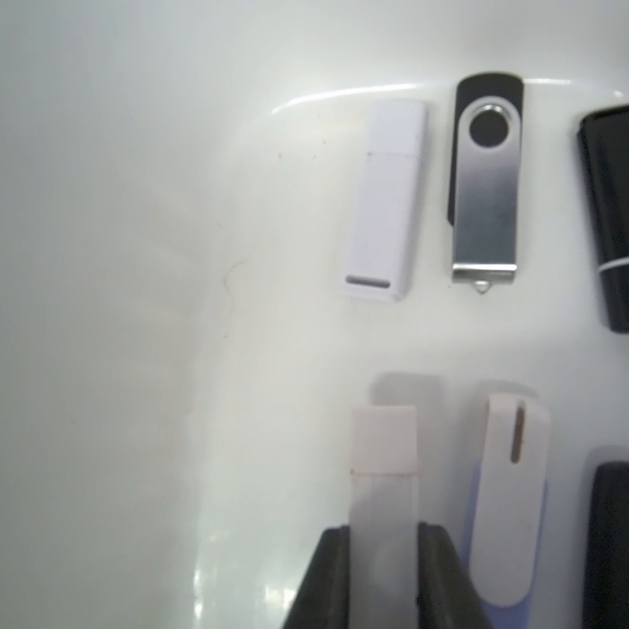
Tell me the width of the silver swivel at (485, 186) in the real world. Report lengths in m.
0.019
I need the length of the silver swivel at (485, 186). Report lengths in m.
0.057
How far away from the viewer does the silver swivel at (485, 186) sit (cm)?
10.7
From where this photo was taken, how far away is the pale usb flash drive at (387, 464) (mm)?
90
